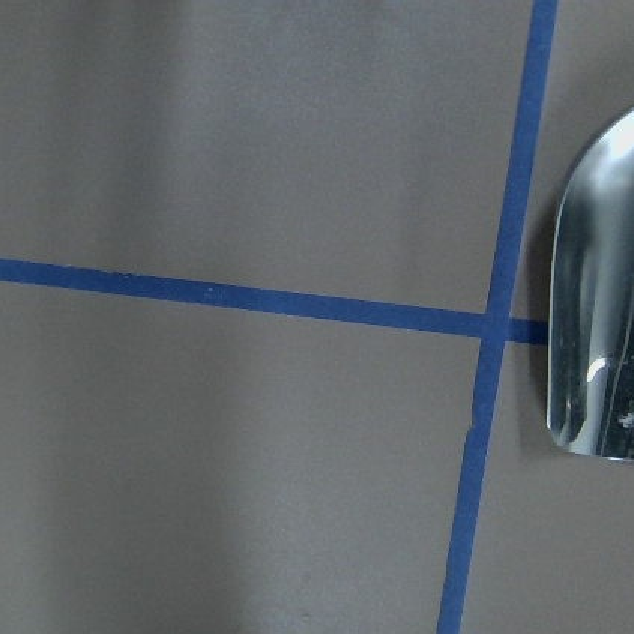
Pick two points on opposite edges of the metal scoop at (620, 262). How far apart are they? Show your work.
Real size ~ 13.3 cm
Endpoints: (620, 117), (620, 458)
Size in the image = 458 - 117 = 341 px
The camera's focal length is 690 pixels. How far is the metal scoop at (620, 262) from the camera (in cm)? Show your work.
Distance = focal length * real size / size in the image = 690 * 13.3 / 341 = 26.9 cm
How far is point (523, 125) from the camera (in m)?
0.283
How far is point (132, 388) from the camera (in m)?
0.307
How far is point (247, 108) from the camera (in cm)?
29.4
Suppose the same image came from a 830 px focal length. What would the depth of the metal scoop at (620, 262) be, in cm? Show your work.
Distance = focal length * real size / size in the image = 830 * 13.3 / 341 = 32.4 cm
